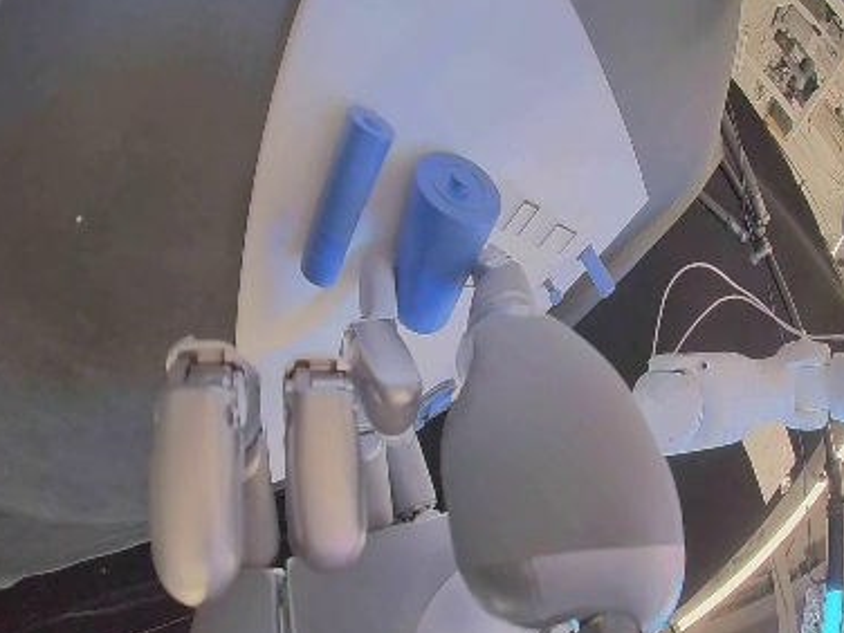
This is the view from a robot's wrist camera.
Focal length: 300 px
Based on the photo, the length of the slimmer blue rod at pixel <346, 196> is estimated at 5.0 cm.
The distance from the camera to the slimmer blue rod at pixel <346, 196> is 8.2 cm.
